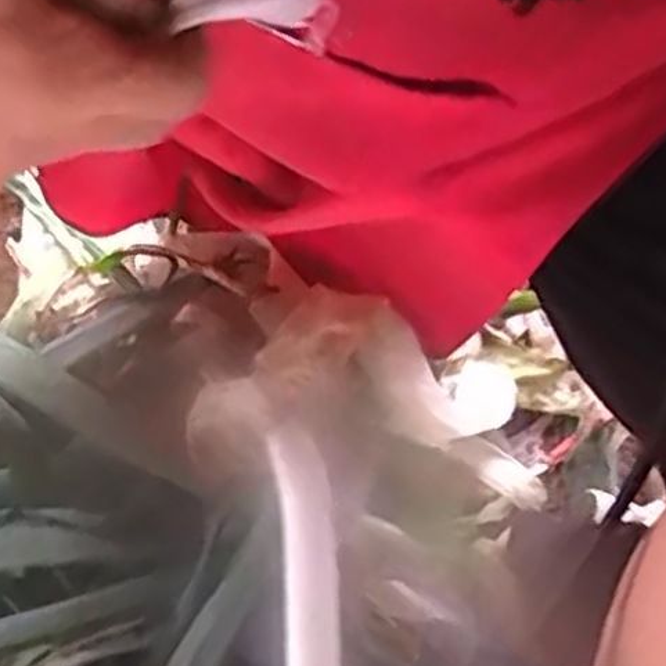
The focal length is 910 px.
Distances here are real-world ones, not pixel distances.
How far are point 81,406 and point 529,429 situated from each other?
33.7cm

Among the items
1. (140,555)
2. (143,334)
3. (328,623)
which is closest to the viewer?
(328,623)

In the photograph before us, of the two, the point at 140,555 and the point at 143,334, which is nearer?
the point at 140,555

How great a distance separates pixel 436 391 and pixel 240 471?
0.175 meters

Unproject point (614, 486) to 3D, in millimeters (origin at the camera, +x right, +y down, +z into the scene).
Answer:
(218, 119, 757)

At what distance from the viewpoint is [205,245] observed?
71.8 cm

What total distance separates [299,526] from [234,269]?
378 millimetres

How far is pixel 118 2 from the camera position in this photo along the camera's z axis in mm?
250

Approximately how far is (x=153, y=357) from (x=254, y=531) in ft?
0.496

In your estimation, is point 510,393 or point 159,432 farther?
point 510,393

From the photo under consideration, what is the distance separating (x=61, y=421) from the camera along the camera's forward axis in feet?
2.117

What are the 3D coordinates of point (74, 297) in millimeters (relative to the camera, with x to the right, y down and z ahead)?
(-207, -29, 706)

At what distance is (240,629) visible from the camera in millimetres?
611

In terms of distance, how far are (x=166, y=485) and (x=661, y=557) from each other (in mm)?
419

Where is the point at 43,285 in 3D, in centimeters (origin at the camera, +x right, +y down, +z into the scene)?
(-23.2, -3.8, 70.7)

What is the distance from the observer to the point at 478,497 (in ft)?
2.288

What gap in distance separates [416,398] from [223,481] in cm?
16.8

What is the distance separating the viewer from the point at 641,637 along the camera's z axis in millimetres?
274

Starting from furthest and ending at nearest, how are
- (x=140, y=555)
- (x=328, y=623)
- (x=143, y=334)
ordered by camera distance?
1. (x=143, y=334)
2. (x=140, y=555)
3. (x=328, y=623)

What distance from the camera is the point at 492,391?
0.723 metres

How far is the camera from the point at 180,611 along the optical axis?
2.048ft

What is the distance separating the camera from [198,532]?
624mm

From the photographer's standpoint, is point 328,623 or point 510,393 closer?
point 328,623
